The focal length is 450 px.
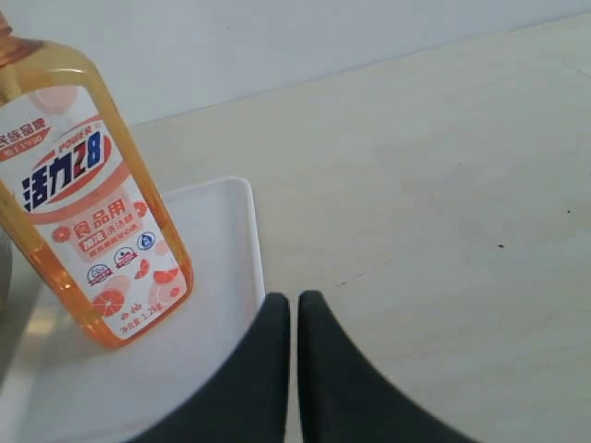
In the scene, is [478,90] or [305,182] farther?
[478,90]

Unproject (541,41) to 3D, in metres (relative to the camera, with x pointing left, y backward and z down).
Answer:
(-0.336, -0.624, -0.216)

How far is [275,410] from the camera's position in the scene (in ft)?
0.219

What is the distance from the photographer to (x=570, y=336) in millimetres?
282

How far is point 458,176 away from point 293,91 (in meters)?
0.313

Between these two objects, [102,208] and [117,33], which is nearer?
[102,208]

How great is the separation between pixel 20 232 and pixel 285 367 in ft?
0.815

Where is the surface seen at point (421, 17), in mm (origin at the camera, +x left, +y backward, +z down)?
(-179, -641, -258)

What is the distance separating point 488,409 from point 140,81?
0.576 m

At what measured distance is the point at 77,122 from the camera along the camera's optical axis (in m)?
0.265

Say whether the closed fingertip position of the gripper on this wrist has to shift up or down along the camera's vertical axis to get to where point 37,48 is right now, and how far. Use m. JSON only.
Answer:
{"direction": "up", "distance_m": 0.117}

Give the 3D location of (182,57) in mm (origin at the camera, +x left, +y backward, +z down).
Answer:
(153, -628, -197)

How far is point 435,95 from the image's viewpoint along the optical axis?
1.850 feet

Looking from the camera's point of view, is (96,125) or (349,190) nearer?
(96,125)

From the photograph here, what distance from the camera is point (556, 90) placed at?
51.4cm

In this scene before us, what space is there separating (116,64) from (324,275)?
0.442 meters

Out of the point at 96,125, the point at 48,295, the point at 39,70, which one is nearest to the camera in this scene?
the point at 39,70

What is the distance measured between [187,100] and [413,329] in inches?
19.27

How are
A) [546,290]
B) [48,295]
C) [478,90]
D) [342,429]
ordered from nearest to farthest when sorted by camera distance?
[342,429], [546,290], [48,295], [478,90]

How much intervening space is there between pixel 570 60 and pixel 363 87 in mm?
253

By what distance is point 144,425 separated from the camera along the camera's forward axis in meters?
0.293

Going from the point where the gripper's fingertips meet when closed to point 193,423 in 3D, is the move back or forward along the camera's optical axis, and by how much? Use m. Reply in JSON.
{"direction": "back", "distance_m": 0.058}

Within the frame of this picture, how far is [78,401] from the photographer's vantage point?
319 mm

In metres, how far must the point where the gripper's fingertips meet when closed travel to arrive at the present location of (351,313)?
0.218

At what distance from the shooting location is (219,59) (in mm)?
637

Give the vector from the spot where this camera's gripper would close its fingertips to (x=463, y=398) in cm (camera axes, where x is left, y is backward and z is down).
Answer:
(-9.8, -14.5, 8.2)

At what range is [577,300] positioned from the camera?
0.300 metres
